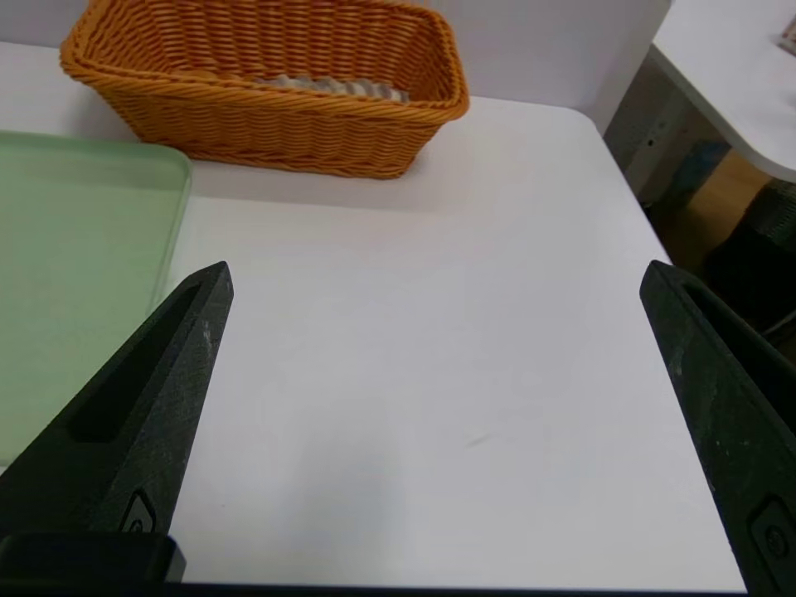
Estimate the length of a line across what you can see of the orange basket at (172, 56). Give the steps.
Physical span ≈ 26.5 cm
Opposite edges: (94, 89), (466, 89)
Apparent span = 466 - 94 = 372 px
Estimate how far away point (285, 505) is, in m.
0.279
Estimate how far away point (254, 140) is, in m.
0.421
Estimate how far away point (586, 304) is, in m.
0.407
